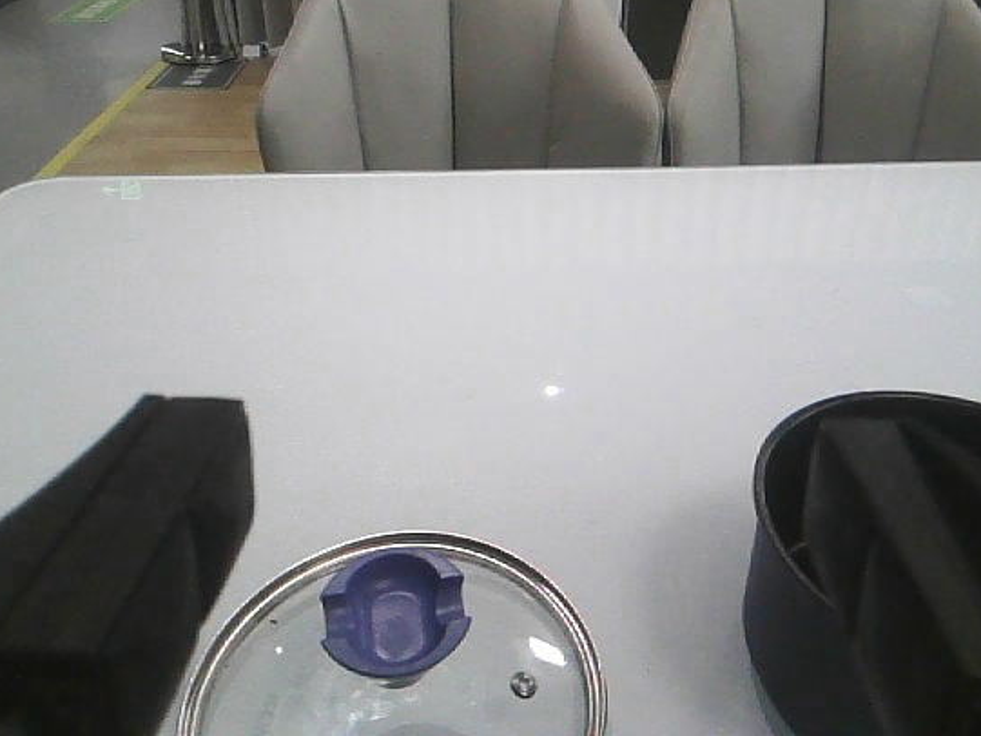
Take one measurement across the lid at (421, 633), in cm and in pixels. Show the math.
True size ≈ 16.4 cm
Endpoints: (220, 633), (586, 633)
Size in pixels = 586 − 220 = 366 px
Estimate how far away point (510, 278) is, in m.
0.707
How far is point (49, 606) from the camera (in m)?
0.069
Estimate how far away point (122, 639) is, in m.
0.071
